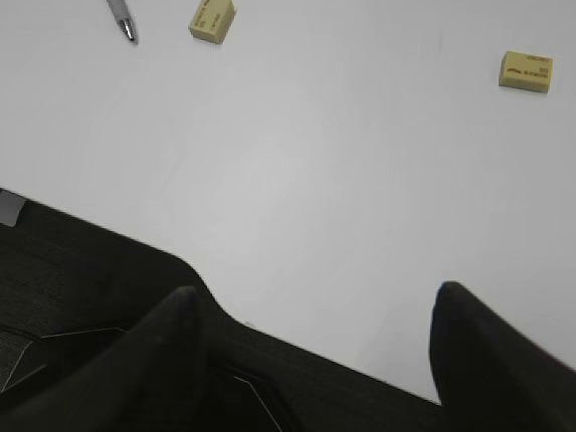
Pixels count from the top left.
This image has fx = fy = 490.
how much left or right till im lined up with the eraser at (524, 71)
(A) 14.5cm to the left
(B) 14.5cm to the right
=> B
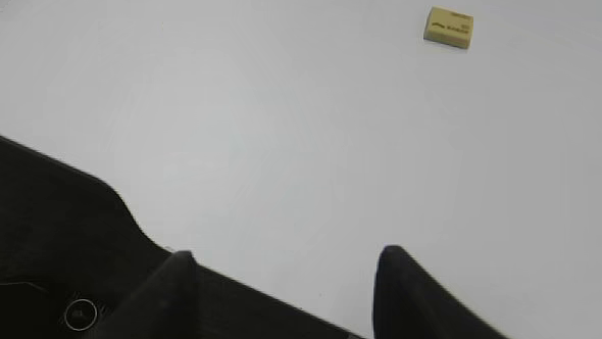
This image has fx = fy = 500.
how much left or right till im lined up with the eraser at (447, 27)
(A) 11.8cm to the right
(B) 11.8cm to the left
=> A
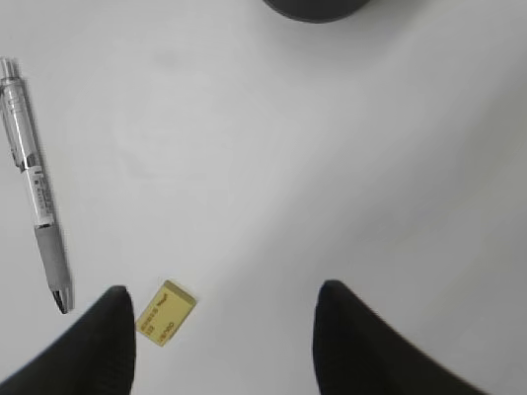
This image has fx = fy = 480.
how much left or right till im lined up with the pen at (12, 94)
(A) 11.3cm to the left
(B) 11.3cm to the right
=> A
